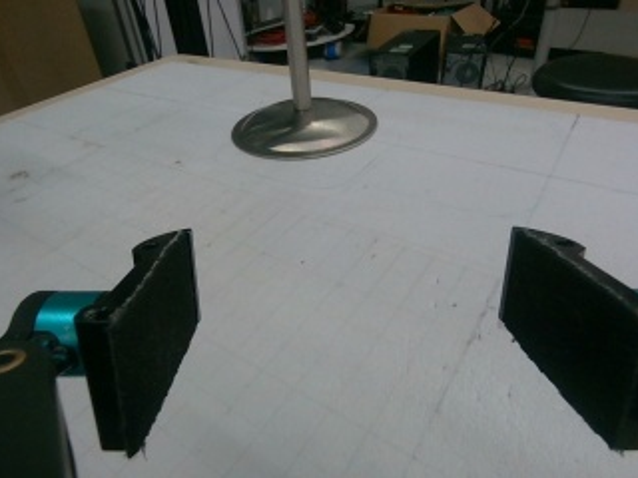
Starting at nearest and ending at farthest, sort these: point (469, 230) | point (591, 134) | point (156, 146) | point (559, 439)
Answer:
point (559, 439), point (469, 230), point (591, 134), point (156, 146)

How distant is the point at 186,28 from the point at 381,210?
4.508ft

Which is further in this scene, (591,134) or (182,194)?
(591,134)

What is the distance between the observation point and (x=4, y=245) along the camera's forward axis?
310 mm

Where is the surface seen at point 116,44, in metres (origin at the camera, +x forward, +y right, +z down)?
(2.060, -0.984, -0.946)

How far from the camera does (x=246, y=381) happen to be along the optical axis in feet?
0.676

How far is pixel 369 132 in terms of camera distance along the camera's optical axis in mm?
410

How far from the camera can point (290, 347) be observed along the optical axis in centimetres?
22.0

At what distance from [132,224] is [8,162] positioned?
21.7 cm

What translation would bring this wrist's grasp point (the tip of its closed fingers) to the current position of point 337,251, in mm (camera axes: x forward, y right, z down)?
(167, 7, 2)

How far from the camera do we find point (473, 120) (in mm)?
426

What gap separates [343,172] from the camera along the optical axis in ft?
1.184

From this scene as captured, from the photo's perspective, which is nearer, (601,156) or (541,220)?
(541,220)

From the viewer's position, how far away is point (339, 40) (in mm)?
3120

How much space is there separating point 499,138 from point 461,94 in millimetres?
115

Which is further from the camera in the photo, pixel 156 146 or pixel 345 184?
pixel 156 146

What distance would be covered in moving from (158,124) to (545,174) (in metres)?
0.389

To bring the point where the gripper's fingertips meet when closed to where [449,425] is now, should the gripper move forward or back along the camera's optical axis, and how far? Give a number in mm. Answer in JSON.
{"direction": "forward", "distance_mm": 71}

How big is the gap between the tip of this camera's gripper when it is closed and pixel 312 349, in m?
0.117

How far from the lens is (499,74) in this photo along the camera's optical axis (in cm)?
211.6

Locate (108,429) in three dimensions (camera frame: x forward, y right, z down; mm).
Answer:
(67, -33, 30)

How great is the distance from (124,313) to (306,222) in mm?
241

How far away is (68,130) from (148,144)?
0.411 ft

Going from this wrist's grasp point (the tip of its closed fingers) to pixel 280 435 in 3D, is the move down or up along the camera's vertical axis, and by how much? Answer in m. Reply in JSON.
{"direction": "down", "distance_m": 0.077}

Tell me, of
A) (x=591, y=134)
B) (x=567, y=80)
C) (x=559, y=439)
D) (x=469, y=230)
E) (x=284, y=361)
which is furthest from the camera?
(x=567, y=80)

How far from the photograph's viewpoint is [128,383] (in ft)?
0.225

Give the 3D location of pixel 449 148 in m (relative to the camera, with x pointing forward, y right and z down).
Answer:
(0.382, 0.114, -0.079)
